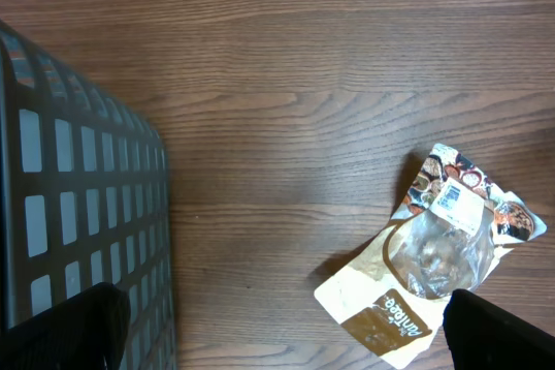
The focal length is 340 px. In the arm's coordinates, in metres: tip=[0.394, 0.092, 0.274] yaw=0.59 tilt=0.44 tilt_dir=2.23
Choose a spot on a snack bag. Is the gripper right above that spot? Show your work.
Snack bag: pixel (436, 251)
Where the gripper would land: (290, 210)
Gap right in the picture ≈ 0.151 m
Gap up in the picture ≈ -0.039 m
Picture right, in the arm's axes = (cos(yaw), sin(yaw)) = (cos(0.59), sin(0.59)) = (0.831, 0.556)
Picture up, in the arm's axes = (-sin(yaw), cos(yaw)) = (-0.556, 0.831)
Move = gap right × picture right + gap up × picture up = 0.151 × (0.831, 0.556) + (-0.039) × (-0.556, 0.831) = (0.147, 0.052) m
Target = tip + move = (0.394, 0.092) + (0.147, 0.052) = (0.541, 0.144) m
Length of the move = √(0.147² + 0.052²) = 0.156 m
Lined up (within 0.02 m)? 0.156 ≥ 0.02, so no
